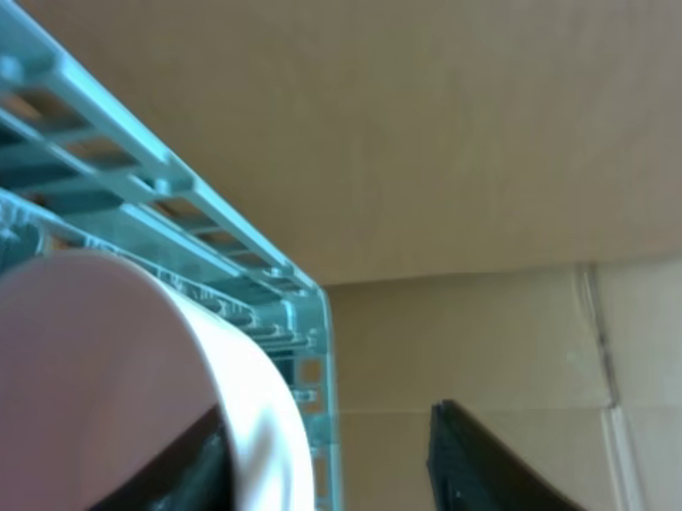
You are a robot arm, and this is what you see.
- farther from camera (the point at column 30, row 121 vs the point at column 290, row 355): The point at column 290, row 355
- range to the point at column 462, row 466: 7.2 cm
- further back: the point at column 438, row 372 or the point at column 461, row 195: The point at column 438, row 372
